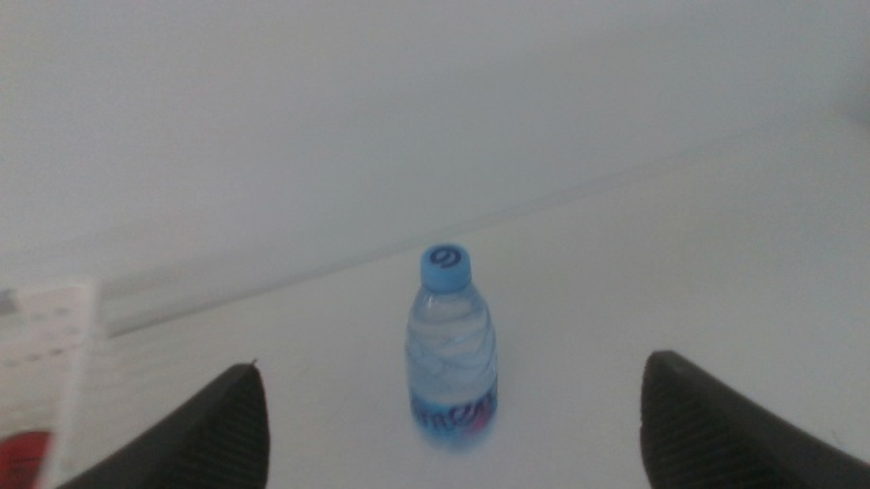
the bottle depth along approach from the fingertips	259 millimeters
